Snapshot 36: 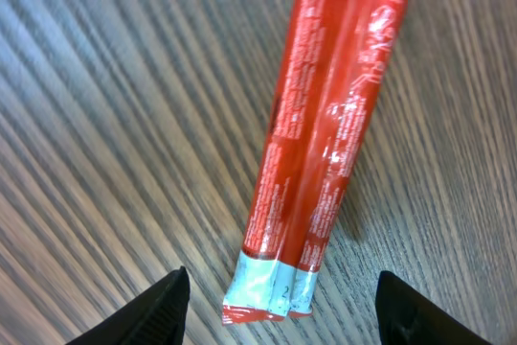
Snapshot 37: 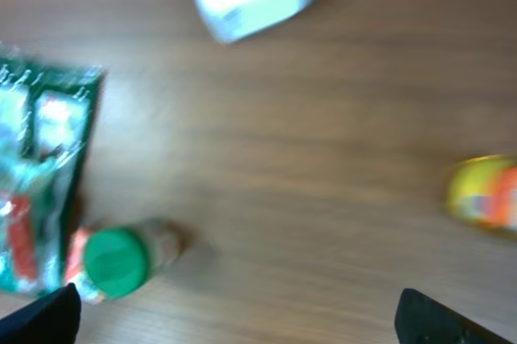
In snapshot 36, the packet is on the right.
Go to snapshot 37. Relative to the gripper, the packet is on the left.
